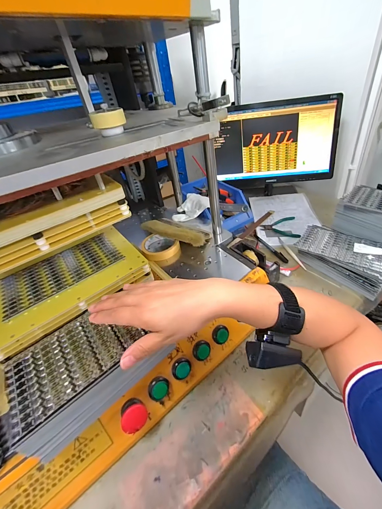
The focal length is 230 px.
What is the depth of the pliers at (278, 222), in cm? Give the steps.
Opposite edges: (261, 227), (300, 236)
True span parallel to the image plane ~ 12.9 cm
Apparent span = sqrt((300 - 261)**2 + (236 - 227)**2) = 40 px
Depth = focal length * true span / apparent span = 230 * 12.9 / 40 = 74.2 cm
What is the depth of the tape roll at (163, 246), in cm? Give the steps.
Opposite edges: (140, 248), (180, 248)
True span parallel to the image plane ~ 10.1 cm
Apparent span = 180 - 140 = 40 px
Depth = focal length * true span / apparent span = 230 * 10.1 / 40 = 58.1 cm
